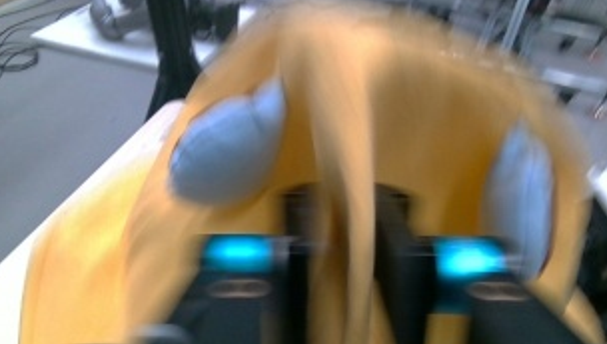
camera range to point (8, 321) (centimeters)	37.5
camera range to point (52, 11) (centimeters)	244.7
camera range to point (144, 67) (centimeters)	206.9
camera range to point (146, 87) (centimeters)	194.7
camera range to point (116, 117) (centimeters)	176.5
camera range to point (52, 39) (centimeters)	219.9
